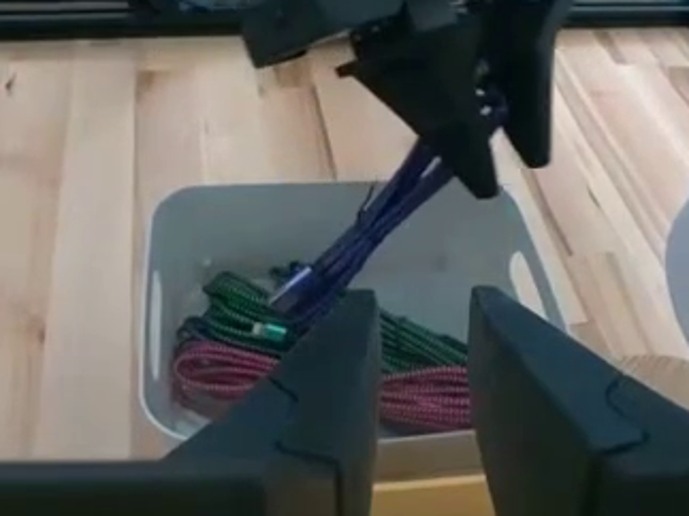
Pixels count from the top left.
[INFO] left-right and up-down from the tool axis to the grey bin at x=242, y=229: 7.6 cm to the left, then 9.2 cm down
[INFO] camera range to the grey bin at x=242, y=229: 37.6 cm
